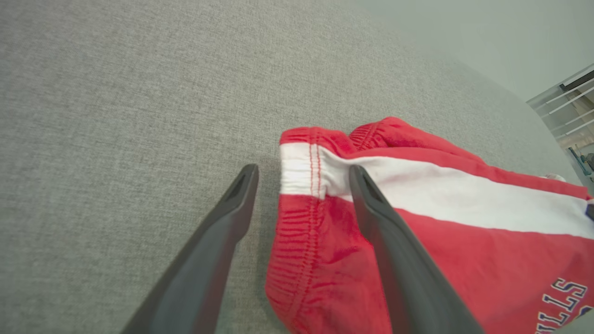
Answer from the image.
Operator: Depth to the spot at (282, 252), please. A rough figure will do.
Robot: About 0.09 m.
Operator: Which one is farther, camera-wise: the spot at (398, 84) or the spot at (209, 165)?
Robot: The spot at (398, 84).
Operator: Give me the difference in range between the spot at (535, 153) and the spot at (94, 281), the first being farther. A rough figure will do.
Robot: About 0.26 m.
